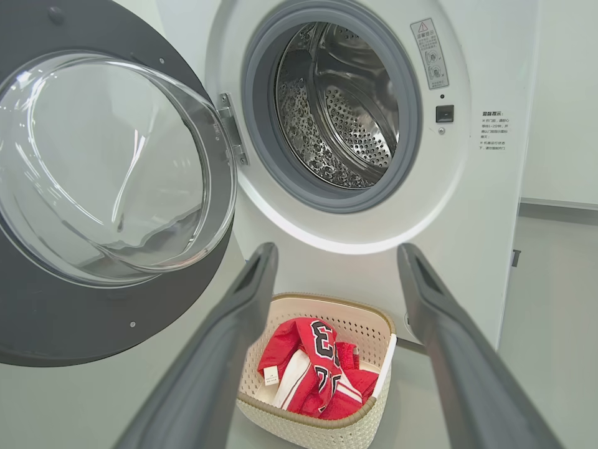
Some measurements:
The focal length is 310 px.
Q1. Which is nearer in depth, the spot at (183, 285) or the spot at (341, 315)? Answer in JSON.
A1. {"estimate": "spot at (183, 285)"}

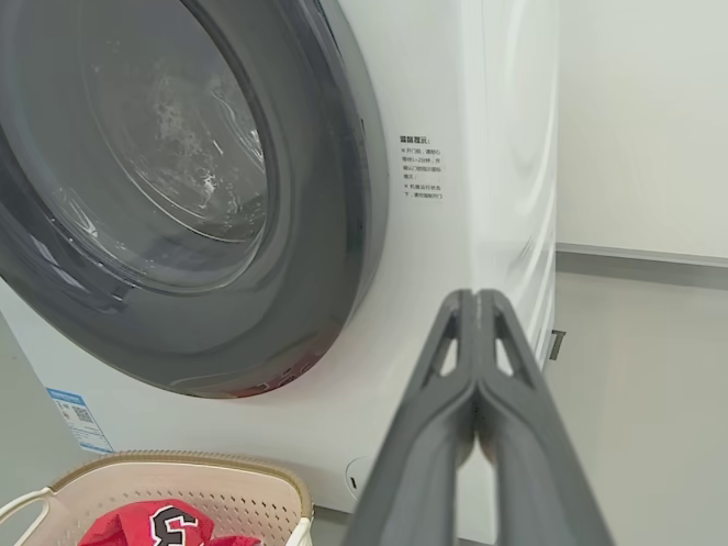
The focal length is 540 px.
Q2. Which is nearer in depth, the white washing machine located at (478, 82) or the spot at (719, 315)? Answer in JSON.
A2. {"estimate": "white washing machine located at (478, 82)"}

